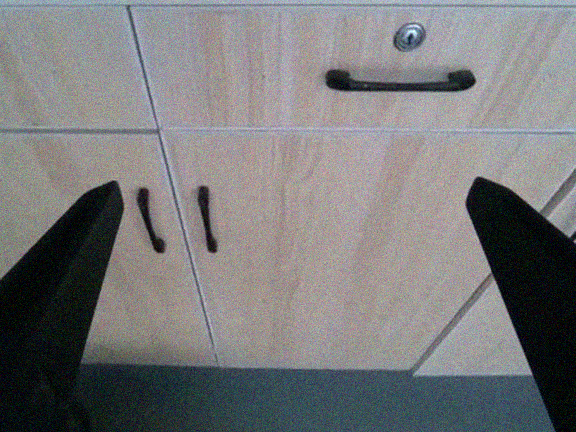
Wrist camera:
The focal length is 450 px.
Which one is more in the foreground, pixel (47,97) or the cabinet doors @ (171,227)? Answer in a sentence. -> The nearer one is pixel (47,97).
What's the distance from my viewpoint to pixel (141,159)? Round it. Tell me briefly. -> Close to 47cm.
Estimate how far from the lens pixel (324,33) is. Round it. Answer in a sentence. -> The depth is 36cm.
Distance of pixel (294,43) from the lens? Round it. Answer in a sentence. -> It's 37cm away.
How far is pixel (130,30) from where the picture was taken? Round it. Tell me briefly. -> Maybe 35cm.
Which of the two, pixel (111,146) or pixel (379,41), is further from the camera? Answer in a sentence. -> Pixel (111,146) is the farther one.
